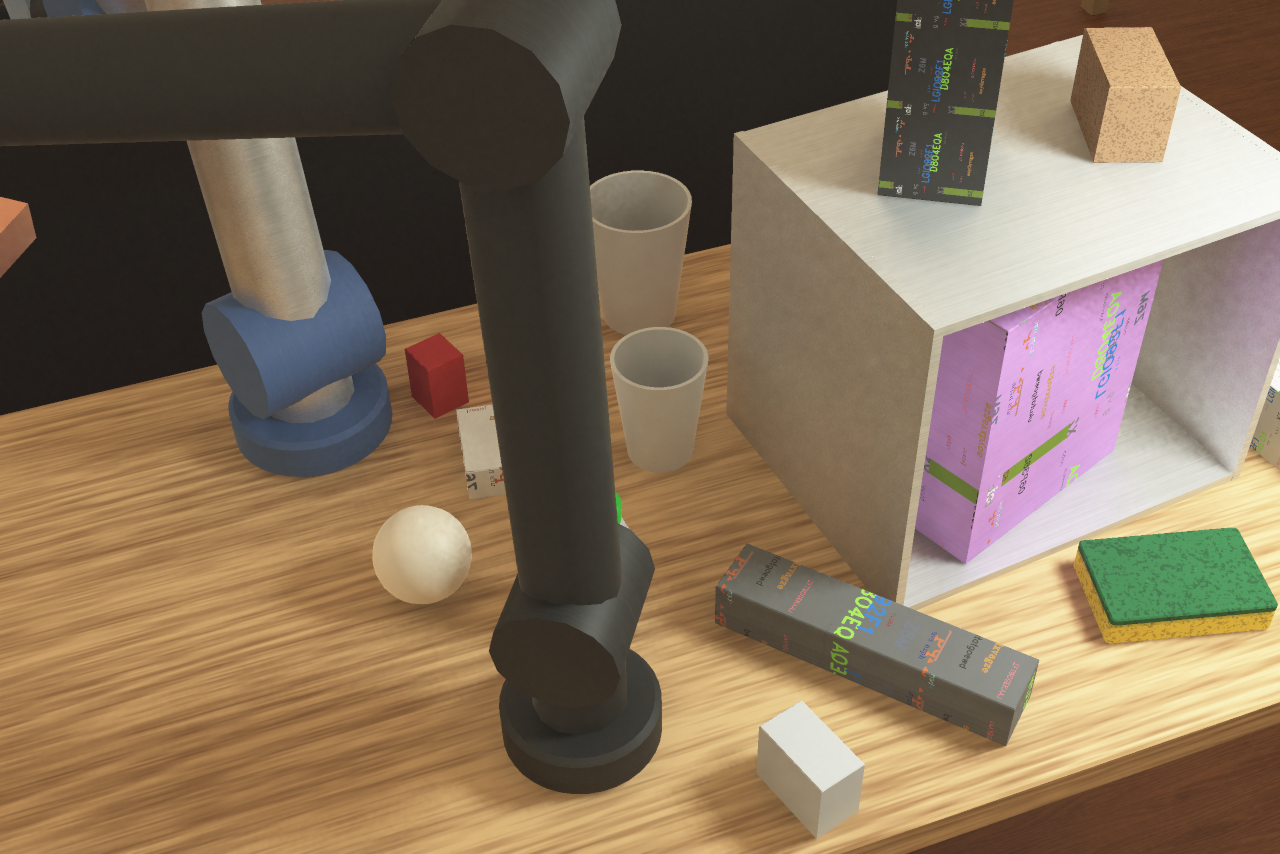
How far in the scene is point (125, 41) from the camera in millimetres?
684

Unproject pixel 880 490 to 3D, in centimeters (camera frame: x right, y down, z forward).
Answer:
(15.5, 4.1, 99.4)

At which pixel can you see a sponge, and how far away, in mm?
(1174,585), 1024 mm

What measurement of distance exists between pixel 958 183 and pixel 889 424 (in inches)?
6.07

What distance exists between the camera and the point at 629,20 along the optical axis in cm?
151.8

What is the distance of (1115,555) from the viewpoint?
104.4 cm

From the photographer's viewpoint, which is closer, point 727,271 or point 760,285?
point 760,285

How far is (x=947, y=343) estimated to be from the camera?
0.97 m

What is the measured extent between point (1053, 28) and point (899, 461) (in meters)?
2.67

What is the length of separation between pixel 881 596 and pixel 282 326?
1.489 ft

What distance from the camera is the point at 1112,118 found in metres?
0.97

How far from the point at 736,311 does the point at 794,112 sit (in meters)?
0.61

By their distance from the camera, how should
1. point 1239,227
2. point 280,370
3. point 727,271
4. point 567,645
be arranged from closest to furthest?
1. point 567,645
2. point 1239,227
3. point 280,370
4. point 727,271

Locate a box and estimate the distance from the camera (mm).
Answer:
(876, 643), 975 mm

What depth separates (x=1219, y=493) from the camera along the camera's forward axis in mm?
1121

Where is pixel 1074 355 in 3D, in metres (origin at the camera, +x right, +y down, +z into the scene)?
(0.284, -0.047, 1.009)

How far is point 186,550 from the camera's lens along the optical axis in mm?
1097

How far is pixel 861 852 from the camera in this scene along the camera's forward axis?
918 mm

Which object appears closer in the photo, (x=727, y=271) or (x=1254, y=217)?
(x=1254, y=217)
